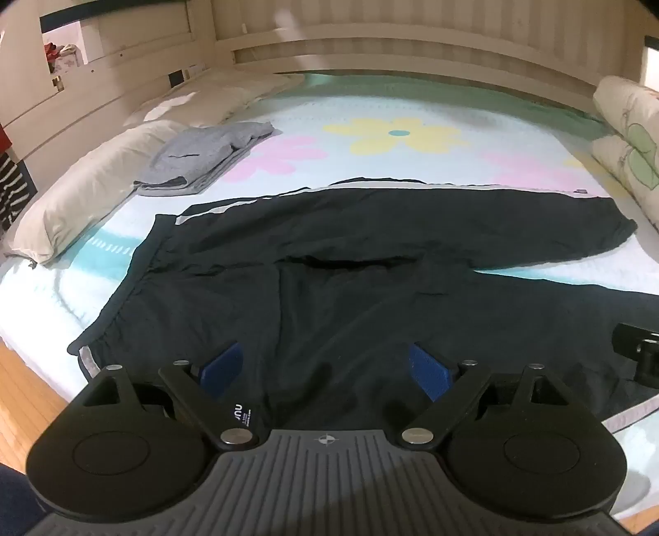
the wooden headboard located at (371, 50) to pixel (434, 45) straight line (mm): 257
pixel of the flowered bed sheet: (396, 136)
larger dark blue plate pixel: Not in this picture
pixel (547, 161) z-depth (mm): 535
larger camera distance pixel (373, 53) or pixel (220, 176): pixel (373, 53)
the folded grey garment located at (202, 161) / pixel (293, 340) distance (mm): 444
